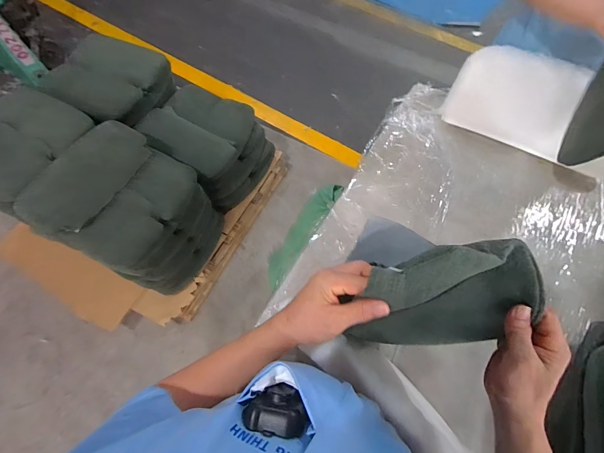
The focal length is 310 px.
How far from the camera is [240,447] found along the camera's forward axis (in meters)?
0.241

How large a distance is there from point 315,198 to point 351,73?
4.698 feet

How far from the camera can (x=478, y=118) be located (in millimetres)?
930

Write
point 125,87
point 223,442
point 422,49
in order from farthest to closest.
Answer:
point 422,49, point 125,87, point 223,442

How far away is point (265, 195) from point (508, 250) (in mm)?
1455

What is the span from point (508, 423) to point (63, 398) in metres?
1.657

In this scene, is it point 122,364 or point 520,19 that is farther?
point 122,364

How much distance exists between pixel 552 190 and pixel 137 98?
1584 millimetres

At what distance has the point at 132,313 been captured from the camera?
1.395 m

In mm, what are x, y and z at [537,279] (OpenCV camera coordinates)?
(260, 58, 344)

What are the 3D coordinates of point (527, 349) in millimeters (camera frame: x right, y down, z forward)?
(248, 136, 342)

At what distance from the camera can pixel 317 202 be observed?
1.026 m

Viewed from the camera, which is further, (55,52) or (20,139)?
(55,52)

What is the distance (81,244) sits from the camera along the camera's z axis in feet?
3.457

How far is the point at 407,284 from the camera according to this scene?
36.0cm

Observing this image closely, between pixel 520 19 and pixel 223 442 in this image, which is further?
pixel 520 19

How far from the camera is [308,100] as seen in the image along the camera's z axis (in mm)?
2111

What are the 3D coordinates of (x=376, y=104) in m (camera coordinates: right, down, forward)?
(0.472, -0.780, 1.979)

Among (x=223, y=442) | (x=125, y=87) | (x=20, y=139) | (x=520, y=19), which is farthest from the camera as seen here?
(x=125, y=87)

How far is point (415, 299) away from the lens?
0.367m

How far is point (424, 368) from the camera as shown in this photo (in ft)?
2.278

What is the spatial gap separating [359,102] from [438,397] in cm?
178.9

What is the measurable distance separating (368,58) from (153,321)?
79.82 inches
